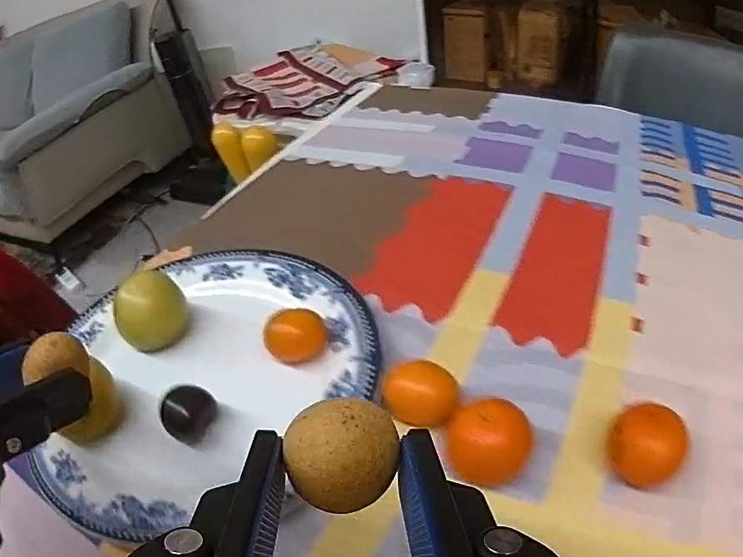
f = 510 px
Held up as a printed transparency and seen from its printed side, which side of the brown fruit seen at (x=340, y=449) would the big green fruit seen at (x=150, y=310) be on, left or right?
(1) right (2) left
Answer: 2
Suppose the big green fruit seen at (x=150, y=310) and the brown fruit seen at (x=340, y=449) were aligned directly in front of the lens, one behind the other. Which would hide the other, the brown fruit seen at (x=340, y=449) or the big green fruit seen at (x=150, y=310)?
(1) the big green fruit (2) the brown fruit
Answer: 2
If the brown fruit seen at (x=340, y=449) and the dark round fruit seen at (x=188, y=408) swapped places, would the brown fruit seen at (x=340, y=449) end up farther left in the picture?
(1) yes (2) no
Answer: 1
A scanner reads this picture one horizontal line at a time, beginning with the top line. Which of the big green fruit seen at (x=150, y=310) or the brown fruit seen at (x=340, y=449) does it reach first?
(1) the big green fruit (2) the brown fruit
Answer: 1
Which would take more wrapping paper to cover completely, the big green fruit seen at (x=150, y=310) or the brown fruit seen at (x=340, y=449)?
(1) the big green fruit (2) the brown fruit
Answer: 1
